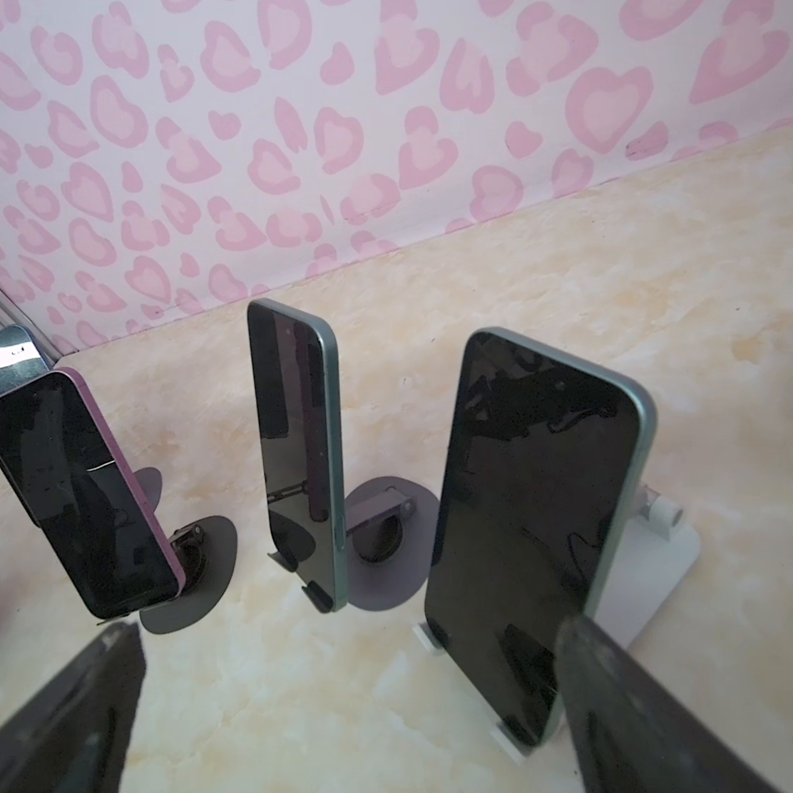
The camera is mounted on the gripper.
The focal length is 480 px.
Q: If only the right half of the picture were kept, would the part of the white stand at (x=660, y=545) be cropped out?
A: no
Q: Would packing the purple-edged phone away shrink the tally of items right of the gripper in the camera's view?
A: no
Q: Suppose the purple-edged phone gets nudged to the right in the picture; would it end up more centred?
A: yes
